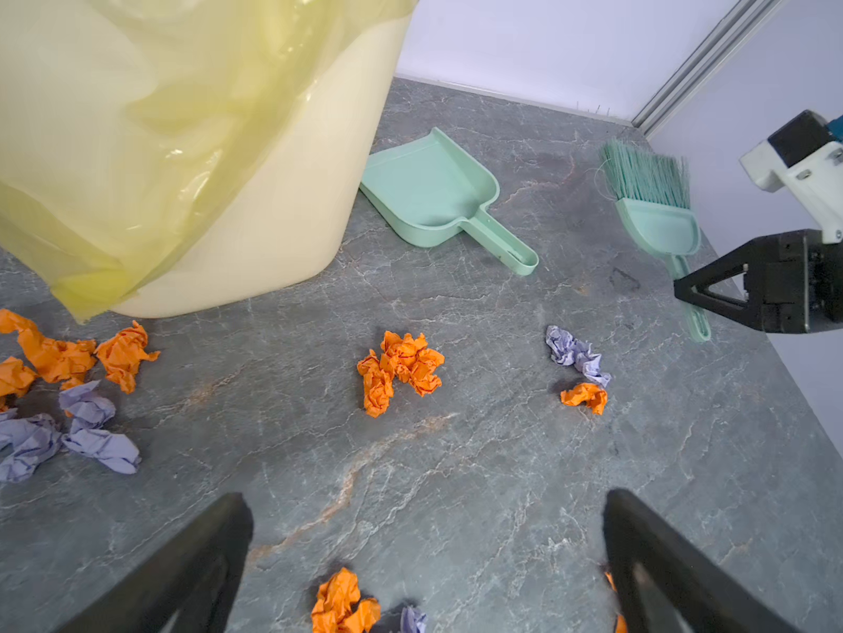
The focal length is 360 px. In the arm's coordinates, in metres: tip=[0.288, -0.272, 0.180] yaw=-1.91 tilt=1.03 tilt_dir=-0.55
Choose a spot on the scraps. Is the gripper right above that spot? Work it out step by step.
Scraps: at (402, 364)
Going straight down, the gripper lands at: (326, 527)
Offset right in the picture ≈ 0.042 m
Offset up in the picture ≈ 0.102 m
Picture right, in the arm's axes = (cos(yaw), sin(yaw)) = (cos(-1.91), sin(-1.91)) = (-0.333, -0.943)
Picture up, in the arm's axes = (-sin(yaw), cos(yaw)) = (0.943, -0.333)
Move = offset right * picture right + offset up * picture up = 0.042 * (-0.333, -0.943) + 0.102 * (0.943, -0.333) = (0.082, -0.074) m
Goal = tip + move = (0.288, -0.272) + (0.082, -0.074) = (0.370, -0.346) m
Length of the move = sqrt(0.082^2 + (-0.074)^2) = 0.110 m
Lined up (within 0.02 m)? 0.110 >= 0.02, so no
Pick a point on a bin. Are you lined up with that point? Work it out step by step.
Bin: at (290, 209)
Going straight down, the gripper lands at: (326, 527)
Offset right in the picture ≈ -0.053 m
Offset up in the picture ≈ 0.144 m
Picture right, in the arm's axes = (cos(yaw), sin(yaw)) = (cos(-1.91), sin(-1.91)) = (-0.333, -0.943)
Picture up, in the arm's axes = (-sin(yaw), cos(yaw)) = (0.943, -0.333)
Move = offset right * picture right + offset up * picture up = -0.053 * (-0.333, -0.943) + 0.144 * (0.943, -0.333) = (0.153, 0.002) m
Goal = tip + move = (0.288, -0.272) + (0.153, 0.002) = (0.441, -0.270) m
Length of the move = sqrt(0.153^2 + 0.002^2) = 0.153 m
Lined up (within 0.02 m)? 0.153 >= 0.02, so no
